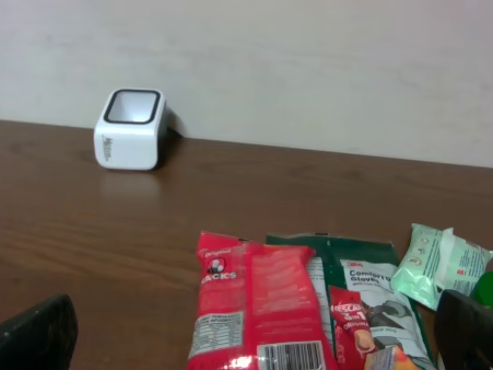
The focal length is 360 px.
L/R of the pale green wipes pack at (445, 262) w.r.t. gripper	right
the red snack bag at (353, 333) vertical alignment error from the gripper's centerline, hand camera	down 5.3 inches
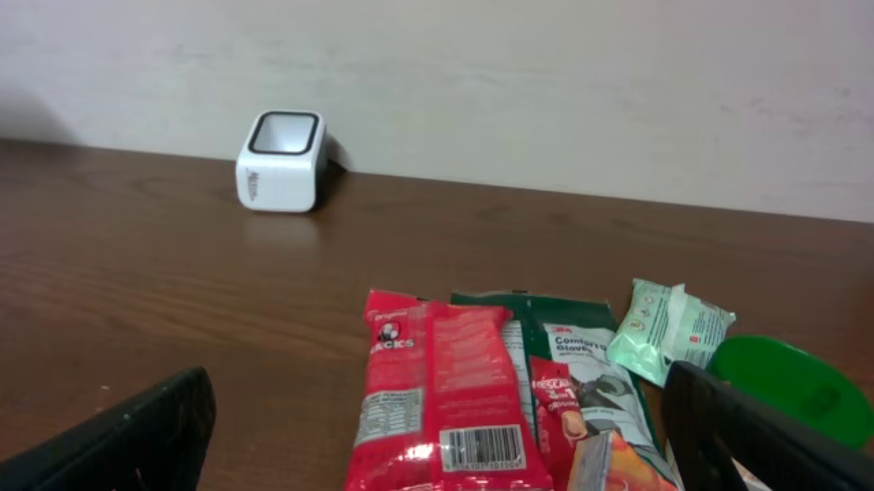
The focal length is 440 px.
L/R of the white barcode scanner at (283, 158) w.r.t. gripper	left
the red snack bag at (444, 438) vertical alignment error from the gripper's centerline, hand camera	down 4.8 inches
